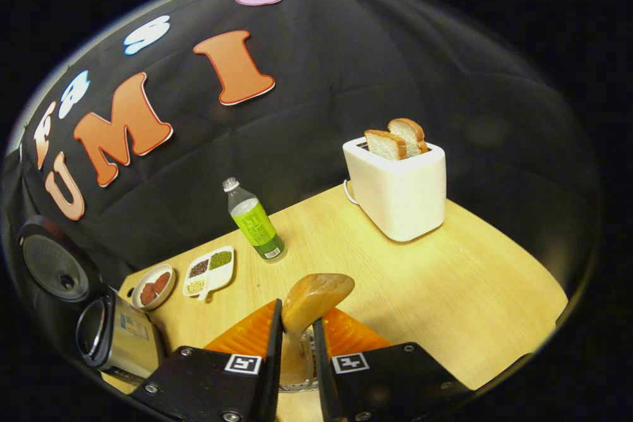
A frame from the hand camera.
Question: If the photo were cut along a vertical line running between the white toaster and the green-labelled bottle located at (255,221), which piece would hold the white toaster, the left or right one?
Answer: right

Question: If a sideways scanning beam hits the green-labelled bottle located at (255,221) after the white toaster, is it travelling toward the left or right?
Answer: left

